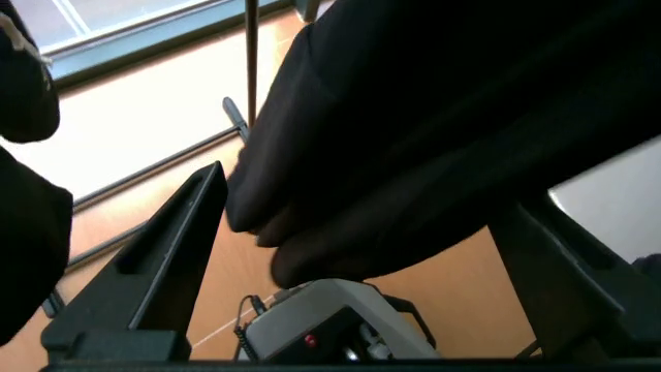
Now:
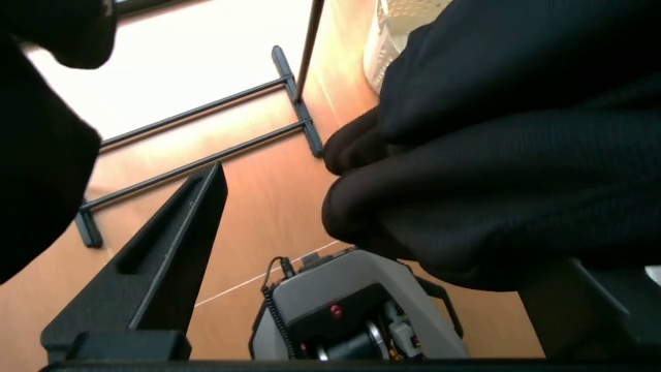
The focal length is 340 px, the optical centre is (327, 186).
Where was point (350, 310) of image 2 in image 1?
[324, 338]
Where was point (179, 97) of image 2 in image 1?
[136, 155]
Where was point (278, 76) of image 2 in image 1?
[231, 125]
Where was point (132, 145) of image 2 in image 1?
[94, 206]
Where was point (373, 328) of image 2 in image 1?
[350, 352]
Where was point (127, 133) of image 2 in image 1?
[89, 195]
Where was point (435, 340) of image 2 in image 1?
[407, 351]
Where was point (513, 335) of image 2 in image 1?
[487, 339]
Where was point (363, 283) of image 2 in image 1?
[333, 309]
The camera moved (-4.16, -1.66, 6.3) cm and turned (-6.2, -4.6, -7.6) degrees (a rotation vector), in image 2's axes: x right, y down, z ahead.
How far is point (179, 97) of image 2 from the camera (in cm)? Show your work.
Match in image 1: (136, 155)
Lens distortion: small
Without the rotation = (136, 155) rotated by (6.2, 4.6, 7.6) degrees = (175, 97)
Parallax in x = 175 - 179 = -4 px, too small to triangulate
Estimated depth: about 107.4 cm
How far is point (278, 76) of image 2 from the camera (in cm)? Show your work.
Match in image 1: (231, 125)
Lens distortion: small
Without the rotation = (231, 125) rotated by (6.2, 4.6, 7.6) degrees = (269, 77)
Parallax in x = 269 - 278 = -9 px, too small to triangulate
Estimated depth: about 113.5 cm
